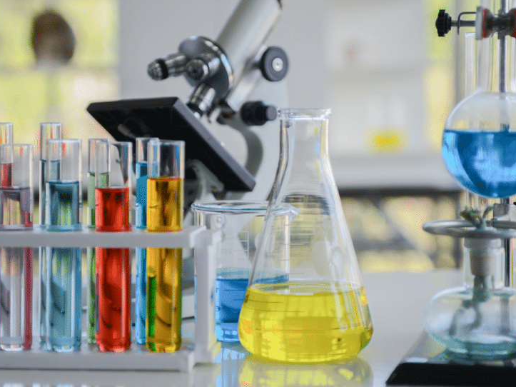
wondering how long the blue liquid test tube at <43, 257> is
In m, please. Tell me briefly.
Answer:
It's 0.155 m long.
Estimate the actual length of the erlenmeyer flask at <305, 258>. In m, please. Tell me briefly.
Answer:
My estimate is 0.175 m.
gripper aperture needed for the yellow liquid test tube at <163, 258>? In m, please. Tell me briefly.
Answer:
That'd be about 0.023 m.
